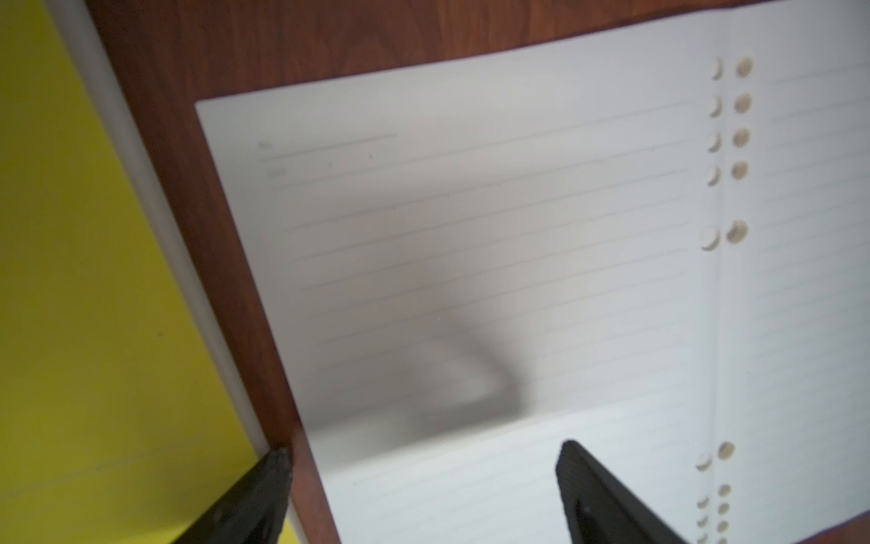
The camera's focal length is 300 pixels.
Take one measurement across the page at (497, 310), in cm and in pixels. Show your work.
Physical size ≈ 15.2 cm
Edge pixels: (279, 349), (717, 272)
Size in the image = sqrt((717 - 279)^2 + (349 - 272)^2) = 445 px
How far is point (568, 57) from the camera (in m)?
0.088
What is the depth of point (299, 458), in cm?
10.2
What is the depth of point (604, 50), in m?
0.088
